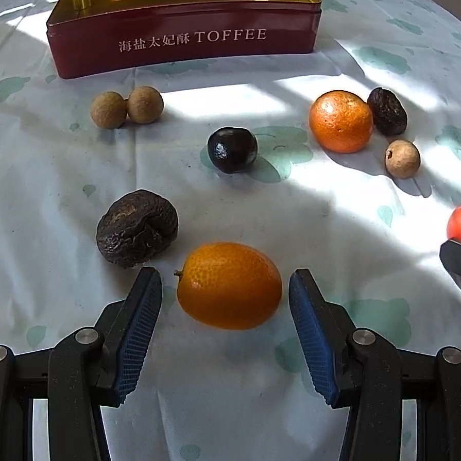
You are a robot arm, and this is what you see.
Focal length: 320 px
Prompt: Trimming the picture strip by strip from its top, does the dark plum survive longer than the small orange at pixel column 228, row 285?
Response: no

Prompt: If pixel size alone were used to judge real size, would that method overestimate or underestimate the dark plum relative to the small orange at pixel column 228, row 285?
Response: underestimate

